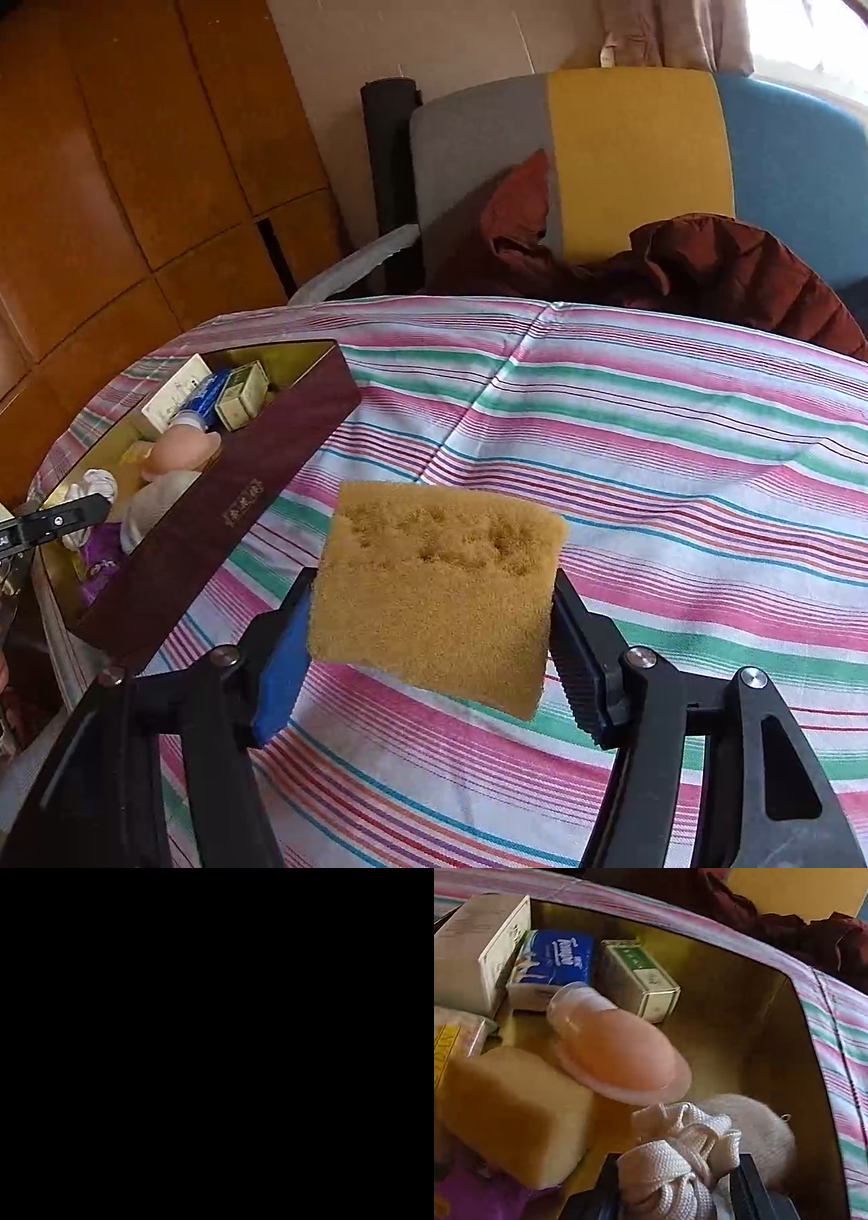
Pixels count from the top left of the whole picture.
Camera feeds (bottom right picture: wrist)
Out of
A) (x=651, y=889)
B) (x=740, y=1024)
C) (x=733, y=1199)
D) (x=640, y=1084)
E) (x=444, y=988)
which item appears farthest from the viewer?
(x=651, y=889)

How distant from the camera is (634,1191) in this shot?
0.093 metres

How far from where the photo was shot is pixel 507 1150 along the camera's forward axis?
0.125 meters

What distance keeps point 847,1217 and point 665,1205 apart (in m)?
0.092

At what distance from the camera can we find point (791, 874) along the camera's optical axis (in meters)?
0.835

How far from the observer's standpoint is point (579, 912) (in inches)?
10.86

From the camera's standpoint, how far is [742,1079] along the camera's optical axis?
0.250 metres

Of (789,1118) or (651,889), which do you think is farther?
(651,889)

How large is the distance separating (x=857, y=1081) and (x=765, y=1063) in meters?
0.112

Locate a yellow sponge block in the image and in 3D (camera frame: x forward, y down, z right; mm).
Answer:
(514,1112), at (126, 25, -52)

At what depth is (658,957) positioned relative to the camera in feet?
0.949

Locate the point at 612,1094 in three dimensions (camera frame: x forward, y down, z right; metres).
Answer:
(0.165, 0.023, -0.018)

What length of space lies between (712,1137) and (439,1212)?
10.8 cm

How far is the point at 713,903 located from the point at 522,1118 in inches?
24.60

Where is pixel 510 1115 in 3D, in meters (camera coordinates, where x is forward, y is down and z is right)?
(0.126, 0.026, -0.054)

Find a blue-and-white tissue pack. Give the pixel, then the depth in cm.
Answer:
(550,968), 23.0 cm

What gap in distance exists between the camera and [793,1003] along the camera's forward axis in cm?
25.5

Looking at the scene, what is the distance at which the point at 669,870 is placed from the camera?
71.0 centimetres

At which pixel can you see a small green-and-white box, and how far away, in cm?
[643,980], 24.0 cm

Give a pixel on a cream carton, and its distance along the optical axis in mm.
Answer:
(470, 952), 190 mm

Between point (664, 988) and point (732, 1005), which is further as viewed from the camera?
point (732, 1005)
